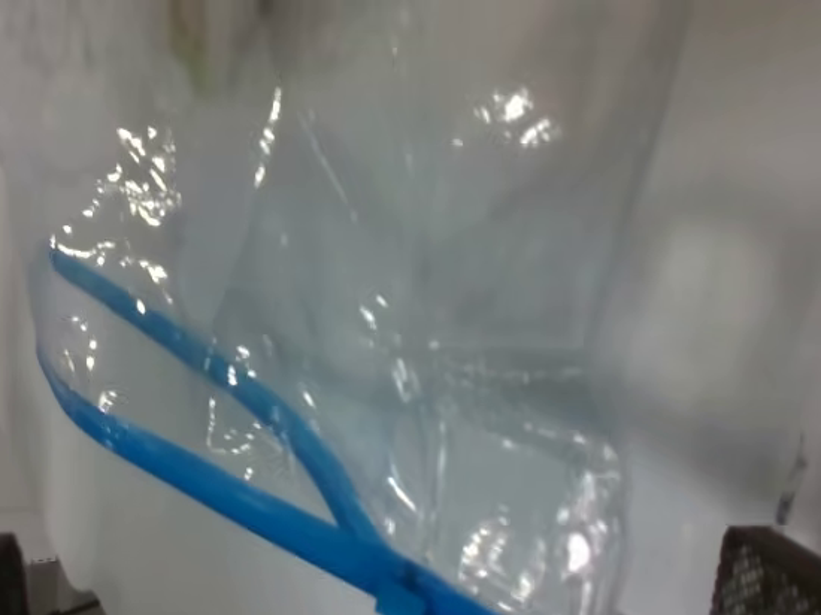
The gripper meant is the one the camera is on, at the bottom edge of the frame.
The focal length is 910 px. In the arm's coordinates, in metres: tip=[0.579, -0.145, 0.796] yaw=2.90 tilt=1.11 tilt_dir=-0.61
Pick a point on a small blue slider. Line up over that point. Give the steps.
Small blue slider: at (406, 609)
Where the gripper would land: (694, 529)
Offset right in the image ~ -0.026 m
Offset up in the image ~ -0.016 m
Image right, in the arm's axes = (cos(yaw), sin(yaw)) = (cos(2.90), sin(2.90)) = (-0.971, 0.239)
Image up, in the arm's axes = (-sin(yaw), cos(yaw)) = (-0.239, -0.971)
Move = offset right * image right + offset up * image up = -0.026 * (-0.971, 0.239) + (-0.016) * (-0.239, -0.971) = (0.029, 0.009) m
Target = tip + move = (0.579, -0.145) + (0.029, 0.009) = (0.608, -0.136) m
Distance to move = sqrt(0.029**2 + 0.009**2) = 0.030 m
Lined up before the move (within 0.02 m)? 0.030 >= 0.02, so no
